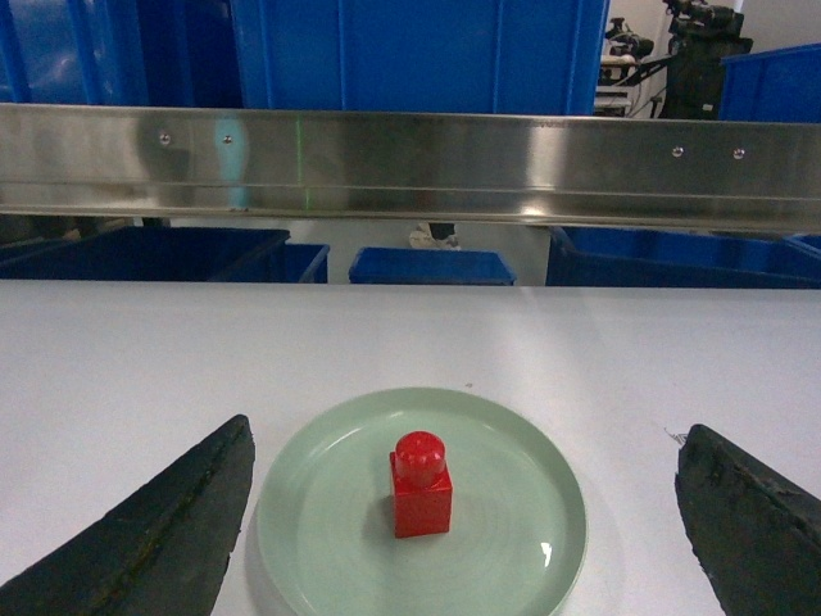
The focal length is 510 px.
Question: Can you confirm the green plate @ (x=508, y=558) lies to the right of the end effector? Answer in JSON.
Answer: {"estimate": true}

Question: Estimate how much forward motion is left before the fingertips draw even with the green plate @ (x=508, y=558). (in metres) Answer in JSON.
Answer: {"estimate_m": 0.098}

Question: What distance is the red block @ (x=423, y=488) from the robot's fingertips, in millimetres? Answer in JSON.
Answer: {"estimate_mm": 183}

